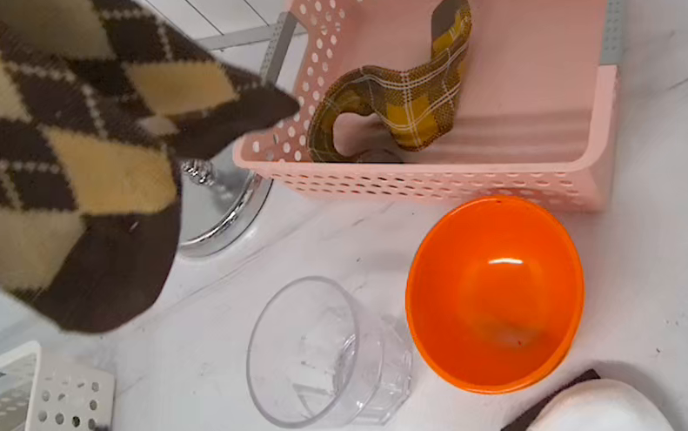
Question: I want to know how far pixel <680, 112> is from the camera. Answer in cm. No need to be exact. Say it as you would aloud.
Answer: Thirty-seven centimetres.

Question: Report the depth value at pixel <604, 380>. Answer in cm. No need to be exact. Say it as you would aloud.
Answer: Thirty-four centimetres.

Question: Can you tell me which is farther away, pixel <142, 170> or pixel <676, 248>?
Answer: Pixel <676, 248>.

